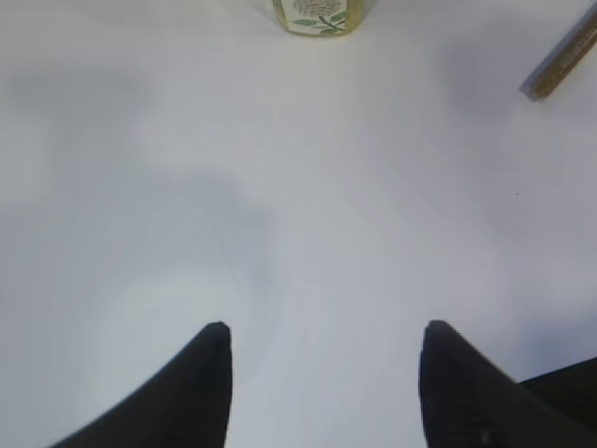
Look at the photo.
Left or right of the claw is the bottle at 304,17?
Left, as far as I can tell.
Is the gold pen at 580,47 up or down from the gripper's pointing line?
Move the gripper up.
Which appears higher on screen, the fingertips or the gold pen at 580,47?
The gold pen at 580,47 is higher in the image.
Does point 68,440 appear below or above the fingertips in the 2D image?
Point 68,440 appears below the fingertips in the 2D image.
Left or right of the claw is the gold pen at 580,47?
Right, as far as I can tell.
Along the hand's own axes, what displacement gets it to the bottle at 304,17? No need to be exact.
Move the gripper 1 cm left, 8 cm up and 24 cm forward.
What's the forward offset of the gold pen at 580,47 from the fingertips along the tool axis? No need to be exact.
It's 25 cm.
